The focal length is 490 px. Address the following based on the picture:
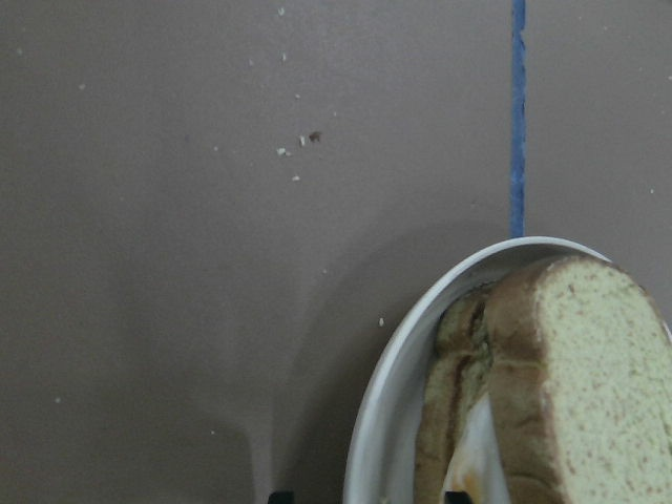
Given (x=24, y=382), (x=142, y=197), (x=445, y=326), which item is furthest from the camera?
(x=445, y=326)

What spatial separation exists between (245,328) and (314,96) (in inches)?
3.68

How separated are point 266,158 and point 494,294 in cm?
9.6

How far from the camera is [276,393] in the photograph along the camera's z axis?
169 mm

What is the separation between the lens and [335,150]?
0.19 meters

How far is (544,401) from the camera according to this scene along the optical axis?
0.482ft

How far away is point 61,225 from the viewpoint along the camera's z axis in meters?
0.14

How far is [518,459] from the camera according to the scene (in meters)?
0.15

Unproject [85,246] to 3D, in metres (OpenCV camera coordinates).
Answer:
(-0.076, -0.003, 0.147)

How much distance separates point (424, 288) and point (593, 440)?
0.266ft

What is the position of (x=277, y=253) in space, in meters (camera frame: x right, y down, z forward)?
(-0.021, 0.000, 0.176)

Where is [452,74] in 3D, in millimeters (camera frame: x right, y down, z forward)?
(54, -84, 228)

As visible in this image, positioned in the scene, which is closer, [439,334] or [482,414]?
[482,414]

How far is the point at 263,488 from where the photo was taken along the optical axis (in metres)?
0.16

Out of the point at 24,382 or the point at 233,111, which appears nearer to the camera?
the point at 24,382

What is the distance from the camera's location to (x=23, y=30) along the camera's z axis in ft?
0.48

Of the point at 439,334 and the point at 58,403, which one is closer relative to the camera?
the point at 58,403

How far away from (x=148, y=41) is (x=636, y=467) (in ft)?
0.71

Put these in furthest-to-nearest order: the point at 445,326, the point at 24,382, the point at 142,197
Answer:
the point at 445,326
the point at 142,197
the point at 24,382

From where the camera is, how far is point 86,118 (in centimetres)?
15.2

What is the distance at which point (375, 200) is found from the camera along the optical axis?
0.653 ft

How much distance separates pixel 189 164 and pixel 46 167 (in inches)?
1.65

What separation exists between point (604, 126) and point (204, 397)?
0.26 m
